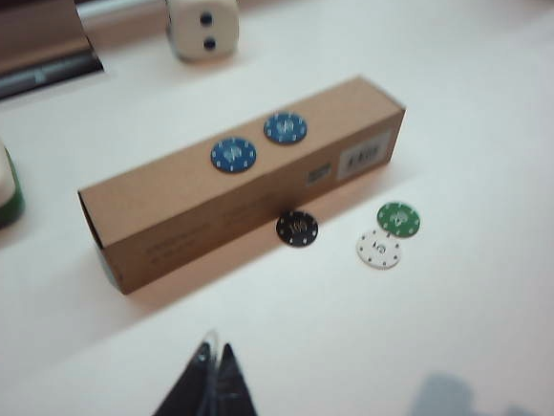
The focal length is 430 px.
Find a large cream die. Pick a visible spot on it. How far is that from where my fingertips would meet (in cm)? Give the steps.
Where the fingertips would meet: pixel (214, 361), depth ≈ 9.5 cm
Large cream die: pixel (199, 13), depth ≈ 51.4 cm
Forward = object depth − fingertip depth = 51.4 − 9.5 = 41.9 cm
Right of the fingertips ≈ -5.9 cm
Down from the fingertips ≈ -24.3 cm
Distance = √(forward² + right² + down²) = √(41.9² + (-5.9)² + (-24.3)²) = 48.8 cm
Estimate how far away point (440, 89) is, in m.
0.525
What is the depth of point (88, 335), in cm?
34.0
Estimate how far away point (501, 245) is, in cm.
38.7
